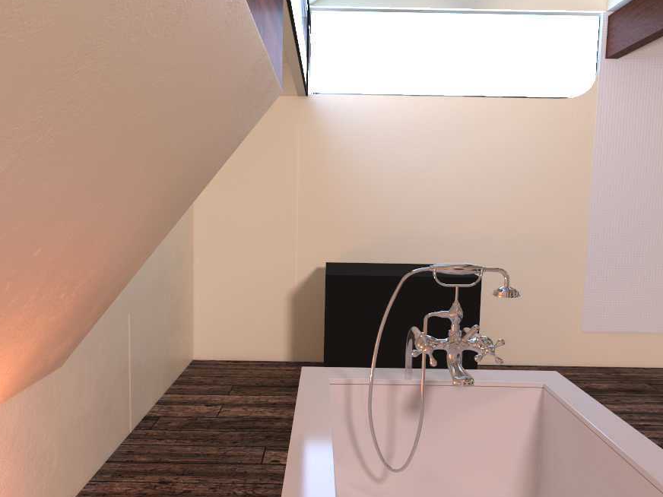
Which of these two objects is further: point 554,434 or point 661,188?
point 661,188

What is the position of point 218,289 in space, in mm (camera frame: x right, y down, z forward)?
(-817, 295, 4864)

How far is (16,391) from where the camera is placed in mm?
2067

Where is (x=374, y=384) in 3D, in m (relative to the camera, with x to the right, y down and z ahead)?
(0.13, 0.40, 1.97)

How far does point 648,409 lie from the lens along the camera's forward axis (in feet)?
12.8

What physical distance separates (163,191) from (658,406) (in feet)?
11.1

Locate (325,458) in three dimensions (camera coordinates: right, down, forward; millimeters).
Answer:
(-12, 426, 1351)

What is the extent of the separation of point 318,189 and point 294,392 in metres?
1.48

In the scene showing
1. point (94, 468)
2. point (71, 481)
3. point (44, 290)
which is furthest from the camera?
point (94, 468)

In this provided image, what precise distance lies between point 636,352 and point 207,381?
10.2 ft

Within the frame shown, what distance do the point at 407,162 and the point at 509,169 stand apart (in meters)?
0.73

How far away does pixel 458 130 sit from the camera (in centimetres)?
479

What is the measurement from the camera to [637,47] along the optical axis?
4.43 m

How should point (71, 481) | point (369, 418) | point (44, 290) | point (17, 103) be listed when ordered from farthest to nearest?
point (71, 481)
point (369, 418)
point (44, 290)
point (17, 103)

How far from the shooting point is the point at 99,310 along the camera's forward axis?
2.31 meters

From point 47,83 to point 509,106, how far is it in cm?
432

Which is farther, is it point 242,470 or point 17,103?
point 242,470

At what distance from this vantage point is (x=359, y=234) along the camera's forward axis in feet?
15.9

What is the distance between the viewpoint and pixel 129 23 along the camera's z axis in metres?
0.95

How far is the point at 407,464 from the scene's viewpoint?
1.79 m

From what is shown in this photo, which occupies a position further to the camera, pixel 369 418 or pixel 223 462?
pixel 223 462

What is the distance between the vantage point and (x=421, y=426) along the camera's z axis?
1.77m

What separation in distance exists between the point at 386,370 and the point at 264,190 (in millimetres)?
2922
